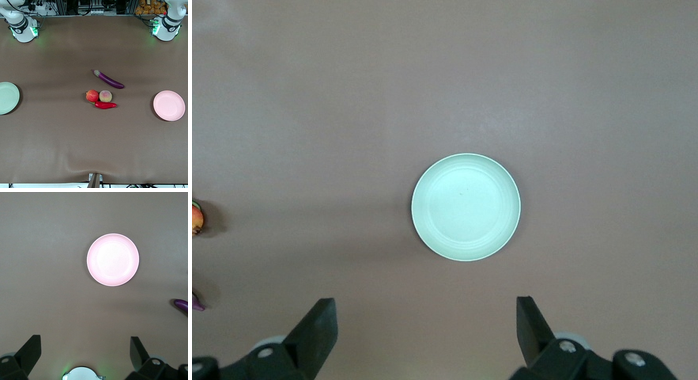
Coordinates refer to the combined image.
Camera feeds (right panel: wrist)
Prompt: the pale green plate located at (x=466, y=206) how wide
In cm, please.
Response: 22.5 cm.

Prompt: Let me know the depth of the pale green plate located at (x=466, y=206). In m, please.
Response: 0.644 m.

